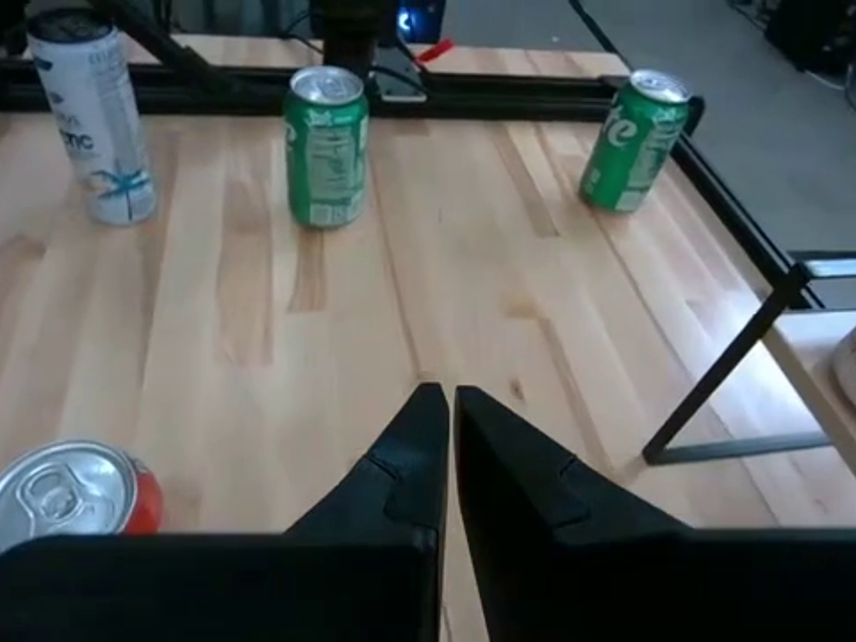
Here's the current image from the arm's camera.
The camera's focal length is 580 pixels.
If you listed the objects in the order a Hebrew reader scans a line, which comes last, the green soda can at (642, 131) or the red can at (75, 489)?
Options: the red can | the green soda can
the red can
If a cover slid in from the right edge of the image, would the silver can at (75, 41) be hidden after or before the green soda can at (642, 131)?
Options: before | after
after
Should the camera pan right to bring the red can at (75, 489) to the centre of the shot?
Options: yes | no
no
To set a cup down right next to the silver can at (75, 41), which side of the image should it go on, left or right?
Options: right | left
left
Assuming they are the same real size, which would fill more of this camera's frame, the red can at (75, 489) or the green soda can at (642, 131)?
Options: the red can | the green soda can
the red can
